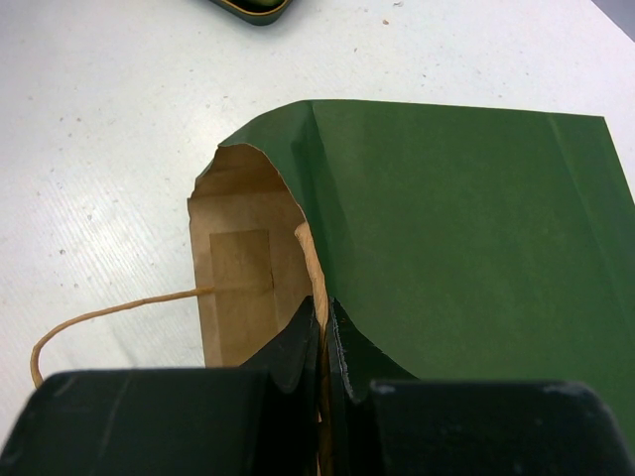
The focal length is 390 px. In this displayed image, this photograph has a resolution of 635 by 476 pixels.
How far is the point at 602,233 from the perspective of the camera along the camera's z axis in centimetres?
22.6

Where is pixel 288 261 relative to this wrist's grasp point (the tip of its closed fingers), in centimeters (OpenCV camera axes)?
(-2.3, -0.7, 10.5)

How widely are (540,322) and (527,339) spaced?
0.042 ft

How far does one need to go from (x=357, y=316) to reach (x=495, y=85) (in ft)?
1.10

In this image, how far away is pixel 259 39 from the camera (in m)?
0.38

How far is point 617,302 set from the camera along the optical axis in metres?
0.21

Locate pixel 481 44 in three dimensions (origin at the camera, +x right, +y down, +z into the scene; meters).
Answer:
(0.162, -0.208, 0.401)

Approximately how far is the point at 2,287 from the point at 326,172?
307mm

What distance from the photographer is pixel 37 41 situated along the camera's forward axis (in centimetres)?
36.7

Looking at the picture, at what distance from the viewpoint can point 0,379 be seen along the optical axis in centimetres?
30.0

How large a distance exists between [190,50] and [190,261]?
209 millimetres

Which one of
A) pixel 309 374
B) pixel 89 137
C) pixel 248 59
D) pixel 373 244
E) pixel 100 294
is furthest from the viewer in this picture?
pixel 248 59

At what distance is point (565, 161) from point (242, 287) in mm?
218

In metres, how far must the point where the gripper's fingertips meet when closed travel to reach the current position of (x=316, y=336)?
0.05

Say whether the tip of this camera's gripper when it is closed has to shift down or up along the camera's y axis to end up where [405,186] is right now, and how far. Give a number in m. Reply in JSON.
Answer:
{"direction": "up", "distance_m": 0.046}

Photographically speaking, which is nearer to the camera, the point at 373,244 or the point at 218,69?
the point at 373,244

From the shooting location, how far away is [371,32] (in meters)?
0.40

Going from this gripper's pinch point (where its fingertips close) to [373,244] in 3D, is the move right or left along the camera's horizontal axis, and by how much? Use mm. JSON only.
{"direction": "right", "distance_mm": 23}

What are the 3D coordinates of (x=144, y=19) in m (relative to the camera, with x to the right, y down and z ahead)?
(-0.179, -0.222, 0.381)

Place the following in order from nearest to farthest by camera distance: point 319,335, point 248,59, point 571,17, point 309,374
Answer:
point 309,374
point 319,335
point 248,59
point 571,17

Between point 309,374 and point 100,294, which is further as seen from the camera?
point 100,294

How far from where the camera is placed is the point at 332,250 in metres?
0.17

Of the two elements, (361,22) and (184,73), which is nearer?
(184,73)

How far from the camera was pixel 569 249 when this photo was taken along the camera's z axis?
0.710ft

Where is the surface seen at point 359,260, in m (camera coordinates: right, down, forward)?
(0.015, 0.007, 0.172)

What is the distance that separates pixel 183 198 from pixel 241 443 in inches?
13.28

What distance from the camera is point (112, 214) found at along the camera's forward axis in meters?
0.34
